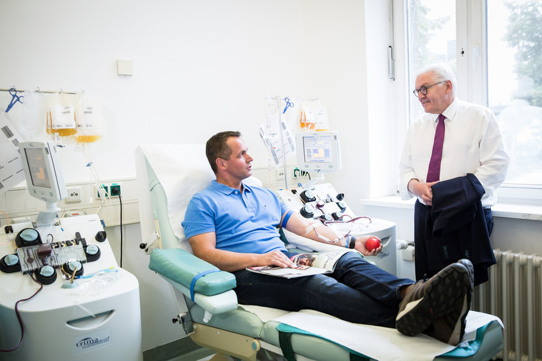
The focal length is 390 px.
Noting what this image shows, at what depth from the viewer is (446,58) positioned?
2535 millimetres

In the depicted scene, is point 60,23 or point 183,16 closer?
point 60,23

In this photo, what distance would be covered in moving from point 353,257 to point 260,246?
438mm

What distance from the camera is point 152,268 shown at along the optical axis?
167 cm

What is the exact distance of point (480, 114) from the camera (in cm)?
184

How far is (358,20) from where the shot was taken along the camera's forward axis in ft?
9.04

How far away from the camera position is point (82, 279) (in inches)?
58.1

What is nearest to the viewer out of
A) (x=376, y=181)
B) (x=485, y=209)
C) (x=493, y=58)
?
(x=485, y=209)

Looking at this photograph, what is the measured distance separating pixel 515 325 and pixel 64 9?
2.80 m

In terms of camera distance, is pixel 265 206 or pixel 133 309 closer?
pixel 133 309

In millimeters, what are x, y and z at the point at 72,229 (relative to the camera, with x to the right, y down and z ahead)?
(-867, 215, 1706)

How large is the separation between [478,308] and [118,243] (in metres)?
1.99

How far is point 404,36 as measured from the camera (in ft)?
9.17

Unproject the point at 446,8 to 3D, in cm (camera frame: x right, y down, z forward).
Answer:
(113, -111, 252)

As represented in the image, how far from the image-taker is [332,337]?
47.2 inches

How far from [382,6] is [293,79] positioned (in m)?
0.83

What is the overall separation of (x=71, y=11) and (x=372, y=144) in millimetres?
2029

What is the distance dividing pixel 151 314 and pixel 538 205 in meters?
2.28

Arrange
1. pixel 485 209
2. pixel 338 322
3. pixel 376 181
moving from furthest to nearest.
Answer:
1. pixel 376 181
2. pixel 485 209
3. pixel 338 322

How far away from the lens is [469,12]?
2367 mm

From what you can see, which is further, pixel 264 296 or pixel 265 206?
pixel 265 206

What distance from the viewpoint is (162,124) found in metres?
2.39

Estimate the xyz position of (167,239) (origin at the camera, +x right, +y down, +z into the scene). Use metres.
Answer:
(-0.49, 0.28, 1.84)
